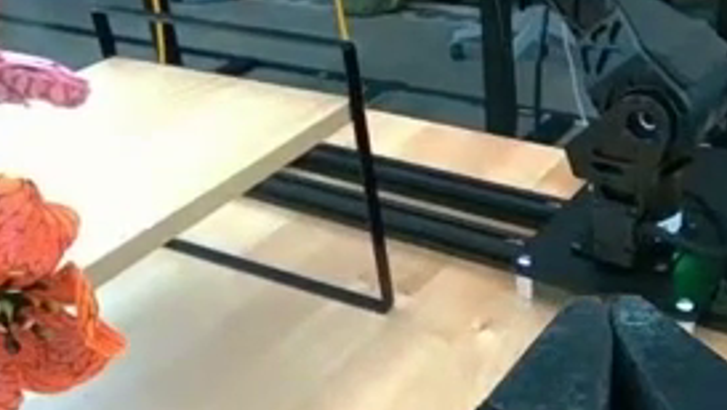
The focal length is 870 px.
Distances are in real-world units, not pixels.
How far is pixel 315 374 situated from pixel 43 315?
0.399 meters

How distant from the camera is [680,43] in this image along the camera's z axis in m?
0.460

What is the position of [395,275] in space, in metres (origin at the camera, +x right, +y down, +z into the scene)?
(0.024, 0.048, 0.592)

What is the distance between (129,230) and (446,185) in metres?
0.314

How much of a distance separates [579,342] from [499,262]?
498 mm

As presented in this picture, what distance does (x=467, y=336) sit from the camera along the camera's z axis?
20.66 inches

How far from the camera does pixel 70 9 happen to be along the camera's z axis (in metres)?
4.231

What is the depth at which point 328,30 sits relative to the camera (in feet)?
11.564

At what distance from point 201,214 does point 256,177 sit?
1.47 inches

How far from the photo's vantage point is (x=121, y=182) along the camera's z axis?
0.429m

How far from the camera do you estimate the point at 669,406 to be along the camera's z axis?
0.236 ft

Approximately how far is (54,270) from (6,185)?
0.043 ft

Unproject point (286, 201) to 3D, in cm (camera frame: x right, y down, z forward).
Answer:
(-5.7, -0.3, 68.9)

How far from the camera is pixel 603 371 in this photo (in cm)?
8.0

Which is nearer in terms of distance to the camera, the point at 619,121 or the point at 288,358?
the point at 619,121

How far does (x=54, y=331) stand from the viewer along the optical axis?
5.05 inches

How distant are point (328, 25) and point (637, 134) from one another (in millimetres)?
3210

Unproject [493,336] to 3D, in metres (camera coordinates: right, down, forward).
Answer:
(0.081, 0.080, 0.521)

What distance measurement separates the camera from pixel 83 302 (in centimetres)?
12.1
